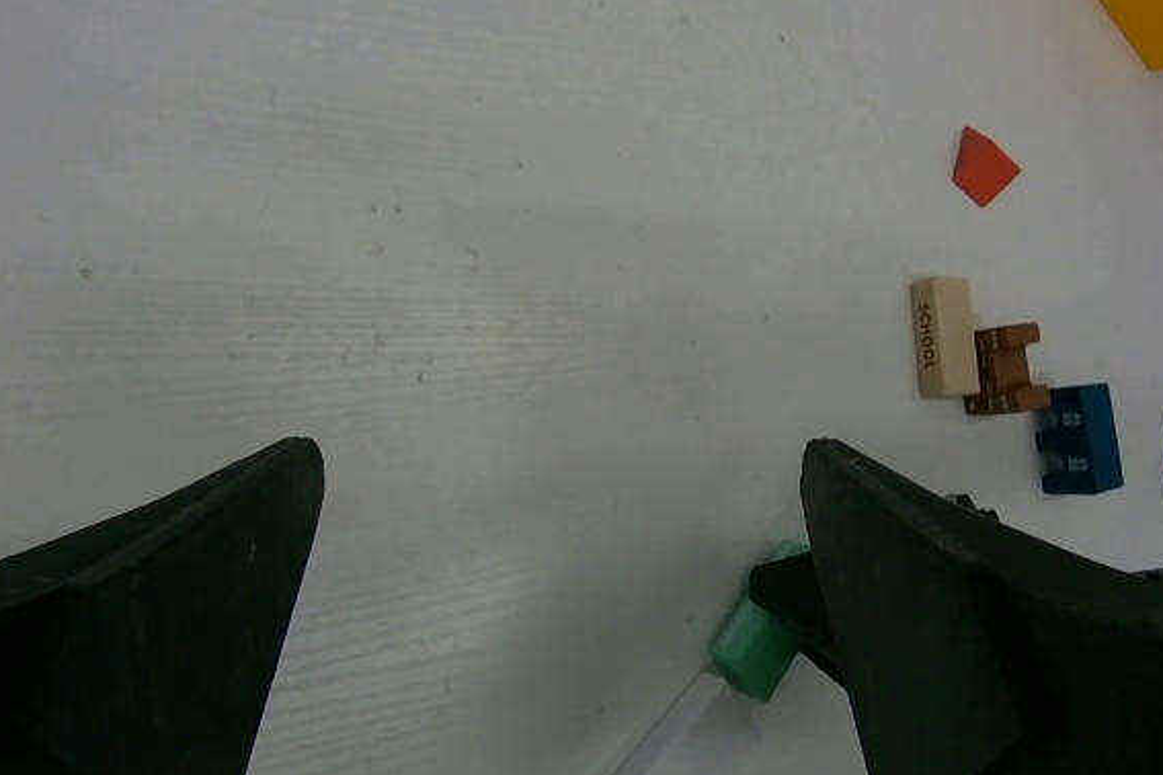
If this photo were printed on clear film and viewed from the front, would the tan wooden block at (942, 300) be on the right or left of the green block at (755, 648)?
a) left
b) right
b
If the tan wooden block at (942, 300) were slid straight toward the green block at (755, 648), would it move right or left across the image?
a) left
b) right
a
If you slide a sheet of paper up over the printed photo from its bottom edge, which of the green block at (755, 648) or the tan wooden block at (942, 300) gets hidden first?
a) the tan wooden block
b) the green block
b
If a gradient fades the image to black at its top edge, which of the tan wooden block at (942, 300) or the green block at (755, 648) would be dimmed more?
a) the tan wooden block
b) the green block
a
